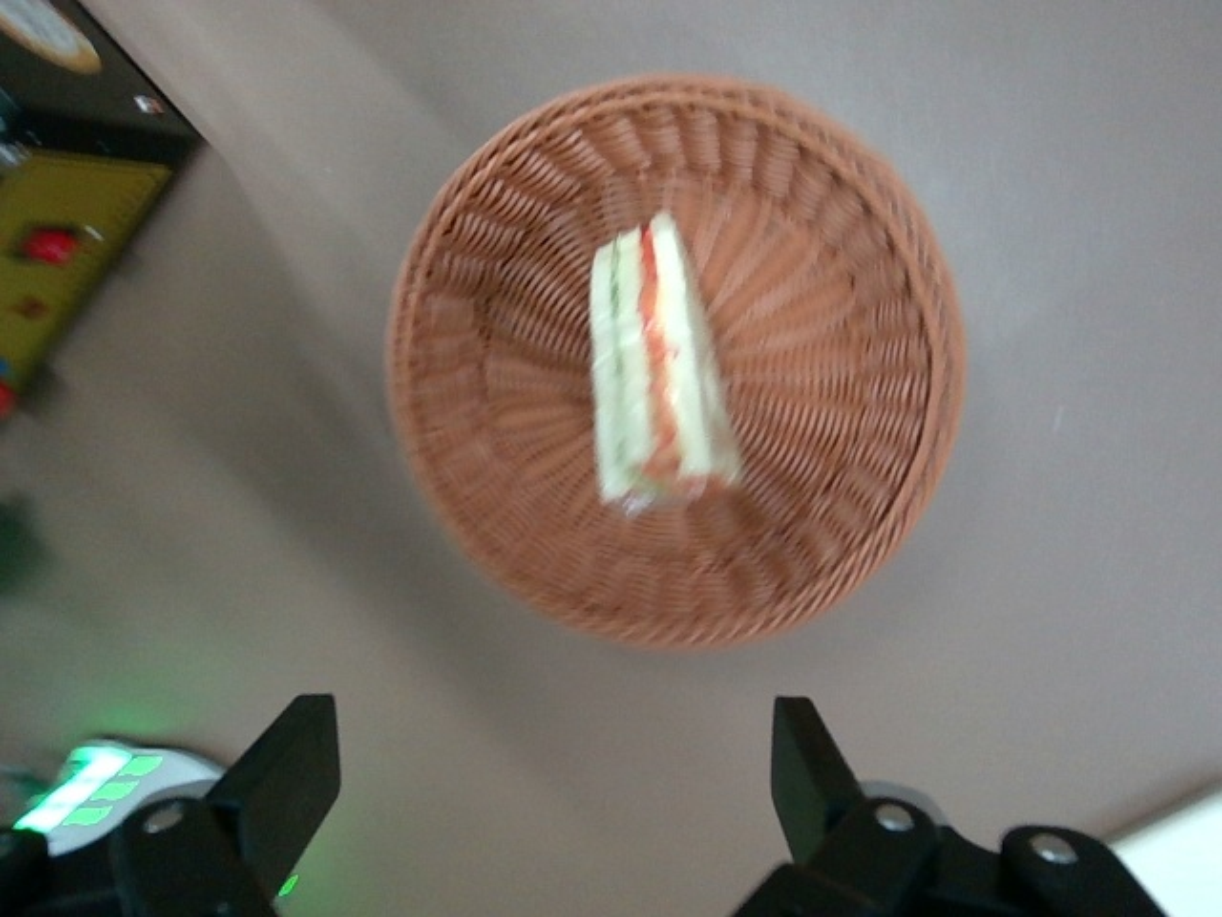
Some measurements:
The depth at the sandwich is 0.330 m.
The real width of the basket is roughly 0.288 m.
